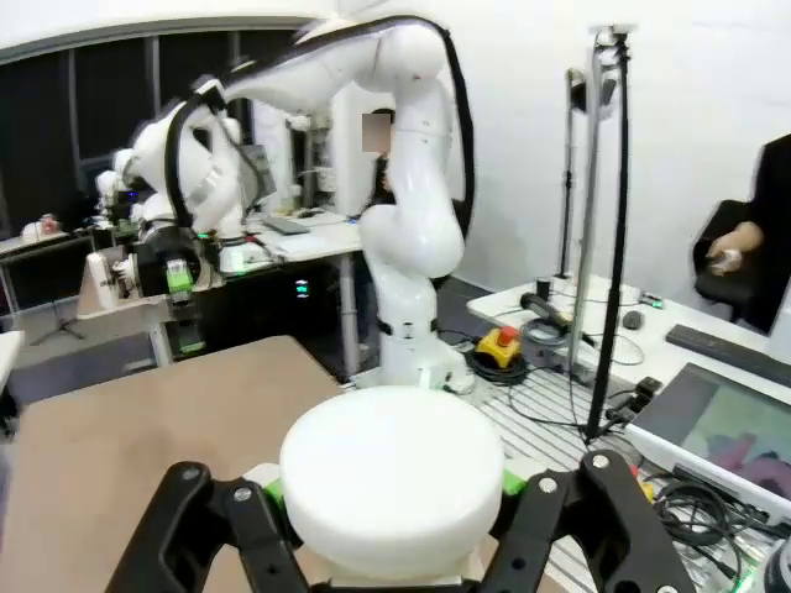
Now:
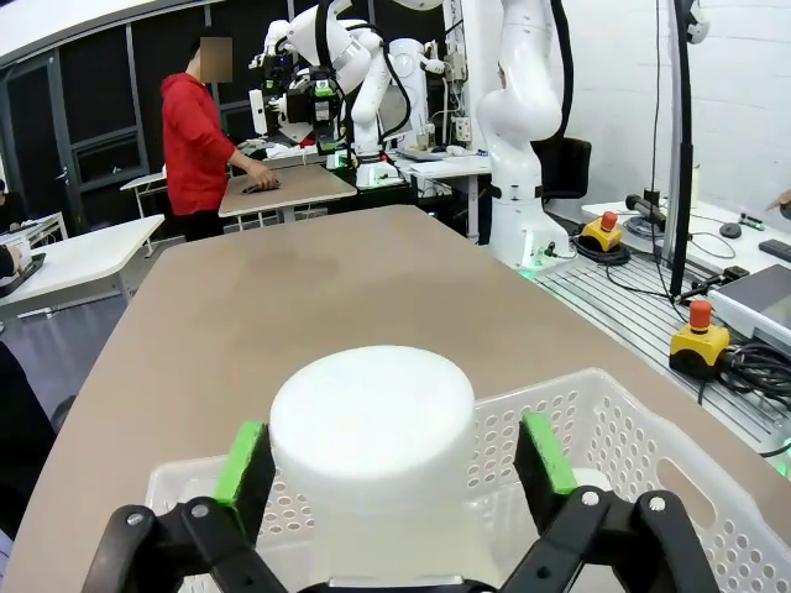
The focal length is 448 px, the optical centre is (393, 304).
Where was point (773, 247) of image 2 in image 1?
[680, 338]
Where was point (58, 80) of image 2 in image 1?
out of view
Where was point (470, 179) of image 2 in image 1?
[342, 256]
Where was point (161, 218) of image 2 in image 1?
[15, 340]
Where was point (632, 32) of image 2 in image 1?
[509, 81]
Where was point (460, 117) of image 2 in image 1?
[324, 167]
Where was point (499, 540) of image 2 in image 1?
out of view
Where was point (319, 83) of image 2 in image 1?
[173, 262]
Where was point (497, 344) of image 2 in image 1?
out of view
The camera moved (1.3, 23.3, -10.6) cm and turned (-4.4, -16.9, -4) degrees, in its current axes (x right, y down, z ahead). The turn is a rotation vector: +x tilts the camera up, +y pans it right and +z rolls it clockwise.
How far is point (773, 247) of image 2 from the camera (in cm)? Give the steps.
In image 1: (680, 338)
Lens distortion: too large to triangulate
Depth by eye: about 87.0 cm
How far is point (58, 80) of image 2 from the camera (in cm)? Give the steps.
In image 1: out of view, so can't triangulate
Depth by eye: about 312.3 cm
